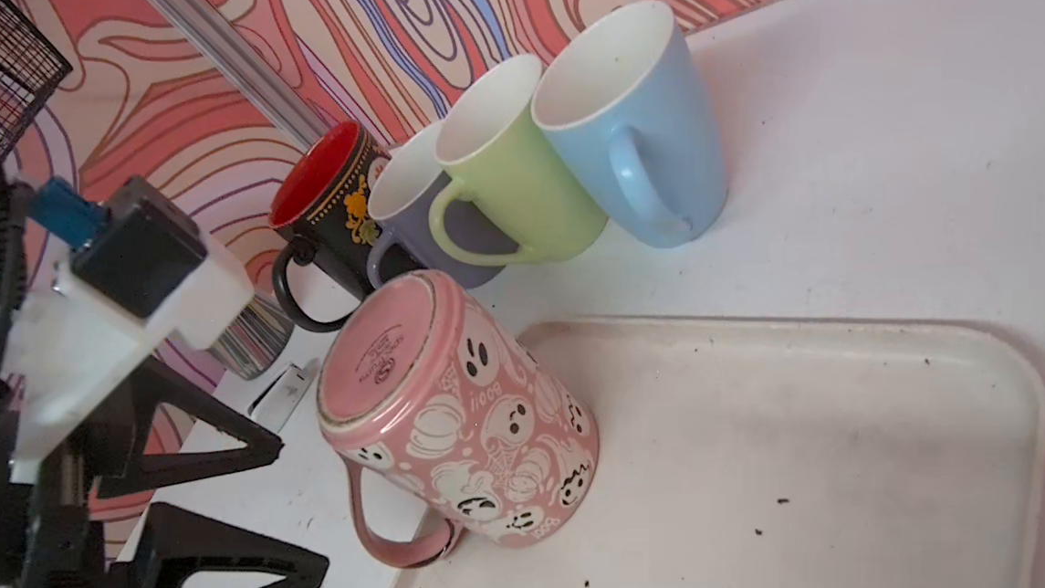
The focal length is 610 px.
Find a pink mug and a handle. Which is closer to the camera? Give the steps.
Pink mug: at (443, 409), depth ≈ 24.1 cm
Handle: at (406, 554), depth ≈ 33.4 cm
Compare the depths: 24.1 < 33.4
Closer: pink mug
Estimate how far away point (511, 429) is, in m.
0.266
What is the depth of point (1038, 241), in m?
0.243
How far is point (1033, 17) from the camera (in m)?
0.296
